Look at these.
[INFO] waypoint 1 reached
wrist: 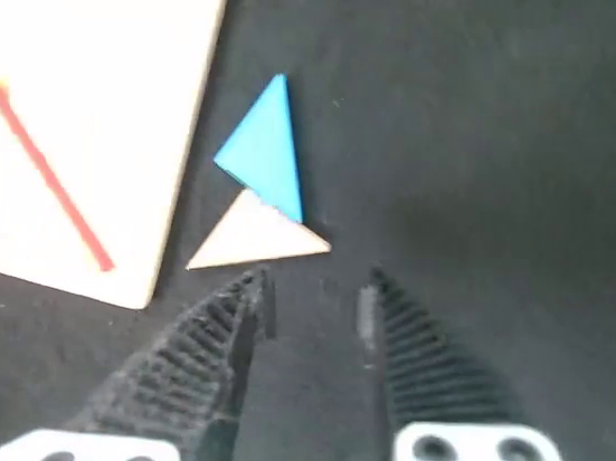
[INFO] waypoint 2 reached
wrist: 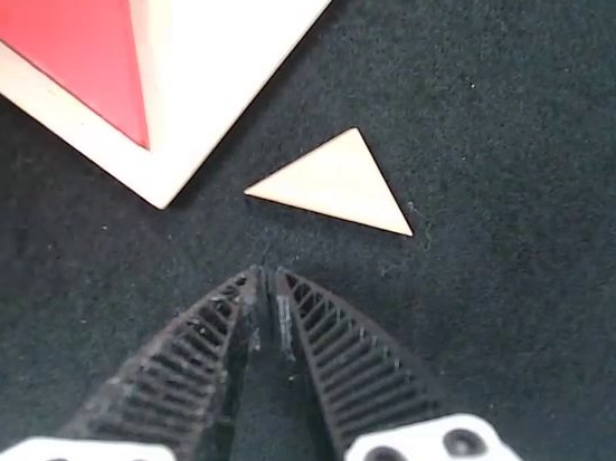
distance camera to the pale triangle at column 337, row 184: 13.9 centimetres
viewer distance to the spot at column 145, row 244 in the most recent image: 13.8 centimetres
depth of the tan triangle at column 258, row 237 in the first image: 17.0 centimetres
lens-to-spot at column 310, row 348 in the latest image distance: 10.3 centimetres
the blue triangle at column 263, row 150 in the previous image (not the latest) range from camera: 16.4 centimetres
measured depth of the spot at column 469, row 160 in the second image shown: 15.6 centimetres
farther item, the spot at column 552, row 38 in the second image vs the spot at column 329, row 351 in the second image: The spot at column 552, row 38 in the second image
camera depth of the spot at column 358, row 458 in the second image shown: 7.5 centimetres
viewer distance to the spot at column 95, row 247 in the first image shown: 17.4 centimetres
